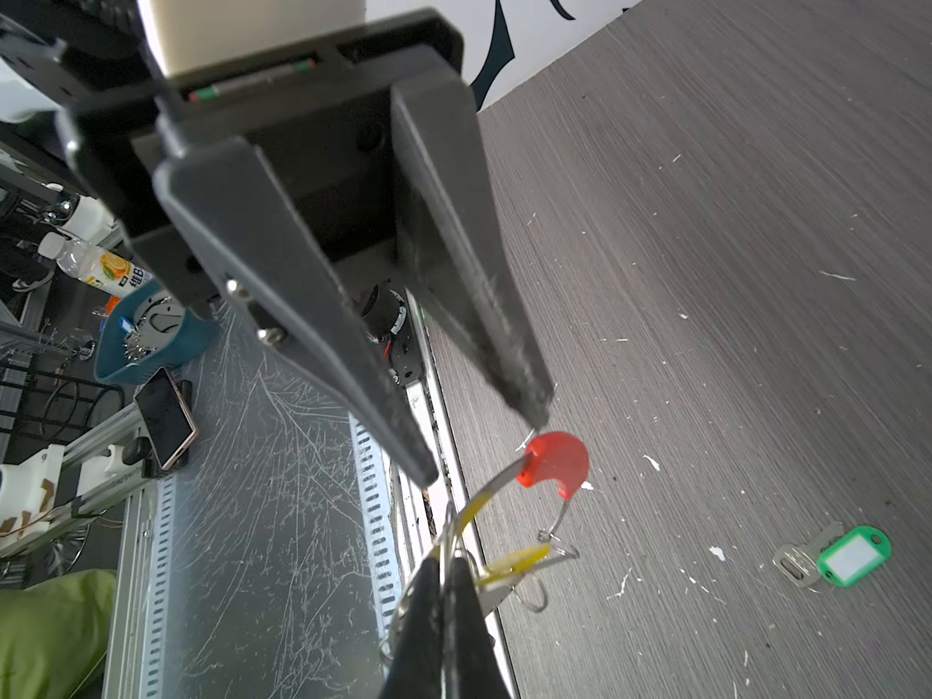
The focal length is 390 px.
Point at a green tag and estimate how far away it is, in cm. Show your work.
Location: (859, 551)
Edge pixels: (823, 577), (884, 534)
Span in the image = √((884 - 823)² + (577 - 534)²) = 75 px
Real span ≈ 4.9 cm
Distance from the camera = focal length × real span / span in the image = 390 × 4.9 / 75 = 25.5 cm
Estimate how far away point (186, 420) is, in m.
0.609
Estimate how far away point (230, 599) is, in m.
0.490
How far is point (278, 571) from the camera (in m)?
0.474
